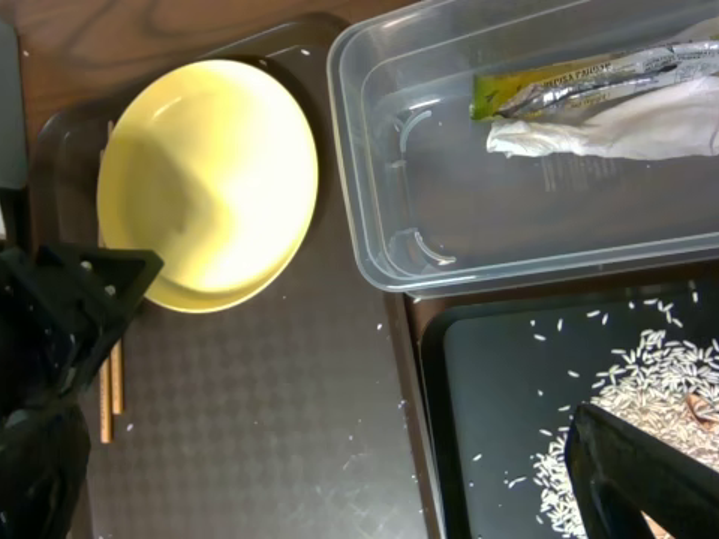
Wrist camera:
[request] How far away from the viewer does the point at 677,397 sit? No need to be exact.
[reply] The camera is 28 centimetres from the point at 677,397.
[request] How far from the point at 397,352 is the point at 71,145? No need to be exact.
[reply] About 33 centimetres apart.
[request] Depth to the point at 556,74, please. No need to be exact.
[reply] It's roughly 27 centimetres from the lens.
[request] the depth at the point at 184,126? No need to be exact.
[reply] The depth is 37 centimetres.
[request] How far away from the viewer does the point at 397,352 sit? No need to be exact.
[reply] Estimated at 32 centimetres.
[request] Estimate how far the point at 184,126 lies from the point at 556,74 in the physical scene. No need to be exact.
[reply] Roughly 26 centimetres.
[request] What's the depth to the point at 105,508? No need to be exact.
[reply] About 38 centimetres from the camera.
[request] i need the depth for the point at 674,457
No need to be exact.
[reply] It's 8 centimetres away.
